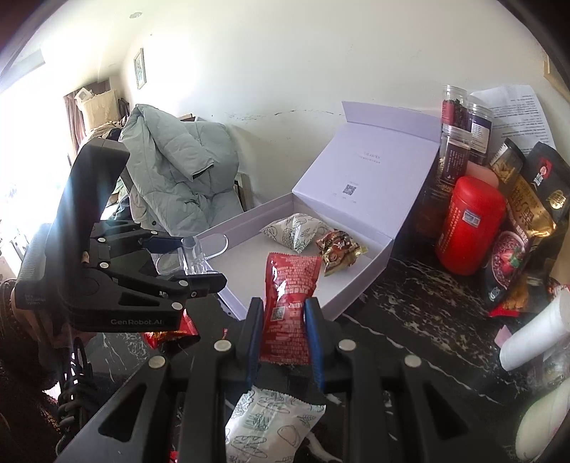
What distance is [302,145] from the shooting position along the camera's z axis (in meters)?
0.67

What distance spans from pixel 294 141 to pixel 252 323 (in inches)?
27.89

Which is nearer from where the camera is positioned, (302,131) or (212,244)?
(212,244)

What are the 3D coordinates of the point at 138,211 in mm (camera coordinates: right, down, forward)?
(-546, -135, 688)

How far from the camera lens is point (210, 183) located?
0.84 m

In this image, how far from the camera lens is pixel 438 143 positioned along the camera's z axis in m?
0.30

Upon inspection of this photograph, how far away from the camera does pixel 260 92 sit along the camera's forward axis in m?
0.65

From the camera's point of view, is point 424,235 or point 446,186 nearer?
point 446,186

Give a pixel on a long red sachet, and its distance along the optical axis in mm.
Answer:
(289,296), 126 mm

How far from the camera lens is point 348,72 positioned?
426 millimetres

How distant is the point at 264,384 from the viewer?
206 mm

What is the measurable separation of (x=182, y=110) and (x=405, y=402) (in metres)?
1.48

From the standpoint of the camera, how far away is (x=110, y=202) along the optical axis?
1564 millimetres

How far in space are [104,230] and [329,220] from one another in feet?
1.11

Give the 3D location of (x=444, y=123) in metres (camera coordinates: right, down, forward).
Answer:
(0.280, -0.214, 0.257)

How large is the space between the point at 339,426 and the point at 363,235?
275mm

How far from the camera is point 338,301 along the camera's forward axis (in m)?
0.24

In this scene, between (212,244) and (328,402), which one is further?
(212,244)
